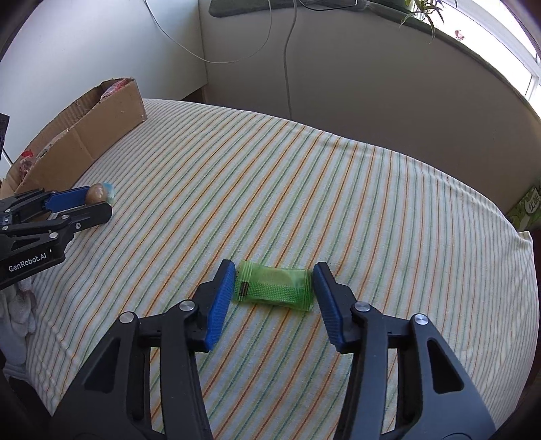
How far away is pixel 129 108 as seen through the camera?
19.4 centimetres

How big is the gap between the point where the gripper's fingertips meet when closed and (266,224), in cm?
3.1

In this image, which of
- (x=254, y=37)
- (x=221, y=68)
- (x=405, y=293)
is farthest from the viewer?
(x=221, y=68)

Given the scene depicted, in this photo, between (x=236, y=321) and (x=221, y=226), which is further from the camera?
(x=221, y=226)

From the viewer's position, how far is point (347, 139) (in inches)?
7.59

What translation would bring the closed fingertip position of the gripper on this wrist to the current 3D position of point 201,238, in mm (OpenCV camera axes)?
(-48, -20, 5)

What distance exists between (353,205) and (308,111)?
460 millimetres

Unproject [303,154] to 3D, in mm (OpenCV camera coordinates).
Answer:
(28, -52, 179)

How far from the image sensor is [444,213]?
14.2 cm

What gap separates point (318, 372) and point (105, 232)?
0.185 meters

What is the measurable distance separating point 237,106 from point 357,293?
65.5 centimetres

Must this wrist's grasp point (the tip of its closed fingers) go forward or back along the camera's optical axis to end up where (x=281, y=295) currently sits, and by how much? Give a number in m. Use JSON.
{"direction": "back", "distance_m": 0.021}

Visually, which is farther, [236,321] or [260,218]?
[260,218]

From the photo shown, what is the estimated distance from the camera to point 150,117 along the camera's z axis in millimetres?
231

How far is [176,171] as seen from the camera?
169mm

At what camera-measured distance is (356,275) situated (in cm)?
12.0

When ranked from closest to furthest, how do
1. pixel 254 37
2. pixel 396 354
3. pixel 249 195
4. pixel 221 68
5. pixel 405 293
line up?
1. pixel 396 354
2. pixel 405 293
3. pixel 249 195
4. pixel 254 37
5. pixel 221 68

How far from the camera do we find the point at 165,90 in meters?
0.454

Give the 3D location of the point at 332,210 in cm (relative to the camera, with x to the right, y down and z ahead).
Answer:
(4.4, -0.3, 14.7)

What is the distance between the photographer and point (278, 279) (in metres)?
0.113

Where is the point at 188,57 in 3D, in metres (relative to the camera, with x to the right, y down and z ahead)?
(-0.247, -0.463, 0.453)

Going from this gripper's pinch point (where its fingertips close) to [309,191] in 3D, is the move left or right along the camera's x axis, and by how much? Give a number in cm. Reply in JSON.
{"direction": "right", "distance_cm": 2.8}

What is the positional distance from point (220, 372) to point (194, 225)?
3.85 inches

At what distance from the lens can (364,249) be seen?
129 mm

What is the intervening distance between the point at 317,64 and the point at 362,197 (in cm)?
43.0

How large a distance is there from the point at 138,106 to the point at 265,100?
0.420m

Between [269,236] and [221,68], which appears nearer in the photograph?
[269,236]
